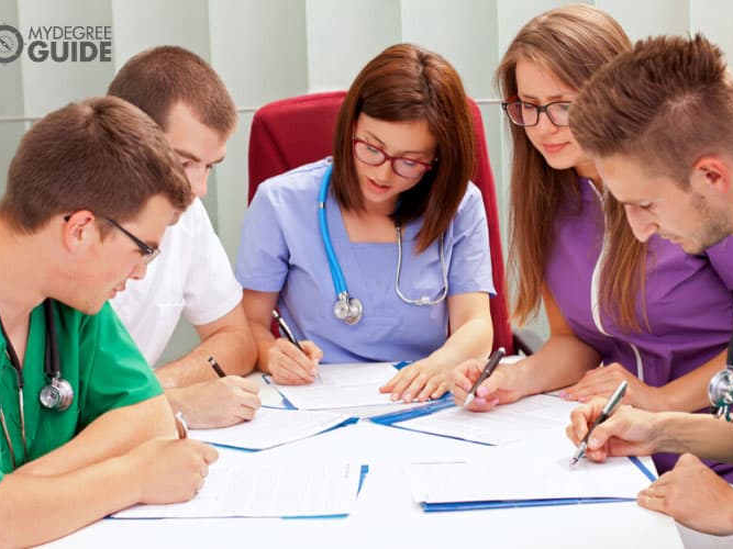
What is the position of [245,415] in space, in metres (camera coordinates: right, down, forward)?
(-0.20, 0.23, 1.75)

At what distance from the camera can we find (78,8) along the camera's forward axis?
3.33 metres

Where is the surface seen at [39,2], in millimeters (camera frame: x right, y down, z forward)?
(-1018, -846, 3308)

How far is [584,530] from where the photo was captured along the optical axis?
1.27 m

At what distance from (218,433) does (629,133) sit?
0.80 meters

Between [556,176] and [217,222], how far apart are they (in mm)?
1575

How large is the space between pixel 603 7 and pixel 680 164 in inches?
84.6

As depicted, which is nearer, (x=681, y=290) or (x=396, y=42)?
(x=681, y=290)

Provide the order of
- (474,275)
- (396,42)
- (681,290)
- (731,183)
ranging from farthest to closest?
(396,42)
(474,275)
(681,290)
(731,183)

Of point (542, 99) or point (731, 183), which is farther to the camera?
point (542, 99)

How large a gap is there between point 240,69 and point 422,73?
1.33 m

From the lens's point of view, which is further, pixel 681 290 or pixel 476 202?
pixel 476 202

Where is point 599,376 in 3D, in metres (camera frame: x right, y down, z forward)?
(0.42, 0.18, 1.88)

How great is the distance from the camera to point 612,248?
1.95m

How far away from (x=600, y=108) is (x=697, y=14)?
2.17 meters

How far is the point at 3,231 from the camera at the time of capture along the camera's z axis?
1.36 meters

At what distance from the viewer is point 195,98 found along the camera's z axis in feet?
6.61

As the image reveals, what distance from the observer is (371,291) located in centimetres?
223

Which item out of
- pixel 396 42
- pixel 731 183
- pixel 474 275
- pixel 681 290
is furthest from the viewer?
pixel 396 42

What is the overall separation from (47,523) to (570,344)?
1129 mm

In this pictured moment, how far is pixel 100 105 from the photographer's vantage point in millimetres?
1422

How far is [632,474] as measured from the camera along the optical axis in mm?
1455

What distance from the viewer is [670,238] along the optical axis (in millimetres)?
1415
